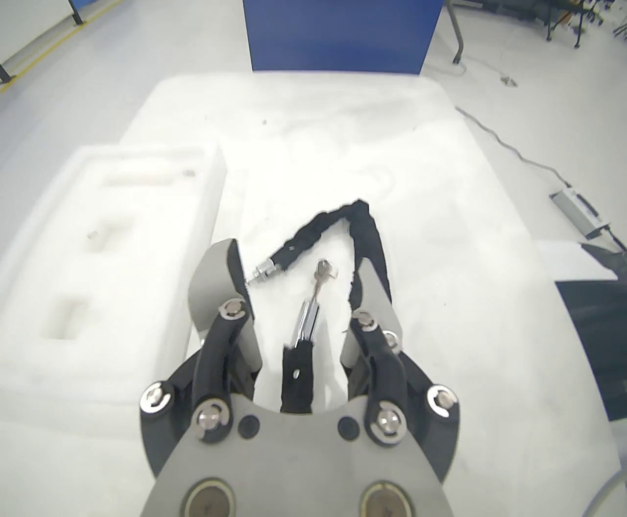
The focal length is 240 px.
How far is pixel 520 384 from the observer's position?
0.20m

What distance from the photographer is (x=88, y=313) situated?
204 mm

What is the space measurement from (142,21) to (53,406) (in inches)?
152.37

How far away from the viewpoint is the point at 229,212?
29.8 cm

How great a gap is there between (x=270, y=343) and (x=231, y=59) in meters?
2.40

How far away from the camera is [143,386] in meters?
0.17

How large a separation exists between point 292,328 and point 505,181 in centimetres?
154.7

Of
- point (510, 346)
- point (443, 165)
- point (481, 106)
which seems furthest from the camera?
point (481, 106)

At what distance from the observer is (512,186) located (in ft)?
3.85

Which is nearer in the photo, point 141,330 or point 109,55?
point 141,330

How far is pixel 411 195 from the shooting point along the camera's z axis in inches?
12.33

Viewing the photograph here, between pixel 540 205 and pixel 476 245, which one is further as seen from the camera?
pixel 540 205

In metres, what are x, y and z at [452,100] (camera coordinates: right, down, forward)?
(1.070, -1.135, 1.560)

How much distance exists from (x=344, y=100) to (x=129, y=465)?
1.890ft

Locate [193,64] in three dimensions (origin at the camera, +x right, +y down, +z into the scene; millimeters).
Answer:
(-842, -1571, 1766)

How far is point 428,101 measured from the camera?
431 mm

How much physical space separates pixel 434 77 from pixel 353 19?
1.82 metres

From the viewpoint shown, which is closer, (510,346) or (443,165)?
(510,346)

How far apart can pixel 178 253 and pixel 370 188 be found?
0.826ft

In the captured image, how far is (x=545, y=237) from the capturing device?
1.02 meters

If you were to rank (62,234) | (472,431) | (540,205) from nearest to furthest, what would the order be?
(472,431)
(62,234)
(540,205)

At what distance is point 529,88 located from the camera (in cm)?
169.2

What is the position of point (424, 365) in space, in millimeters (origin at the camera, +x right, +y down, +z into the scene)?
(114, 94, 209)
